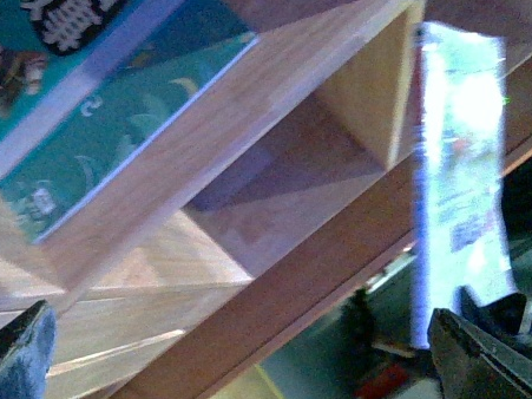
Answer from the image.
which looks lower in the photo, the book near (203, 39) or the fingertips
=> the fingertips
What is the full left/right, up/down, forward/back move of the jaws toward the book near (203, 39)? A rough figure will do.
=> 0.01 m left, 0.01 m up and 0.28 m forward
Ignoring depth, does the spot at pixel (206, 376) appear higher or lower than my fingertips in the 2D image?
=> lower
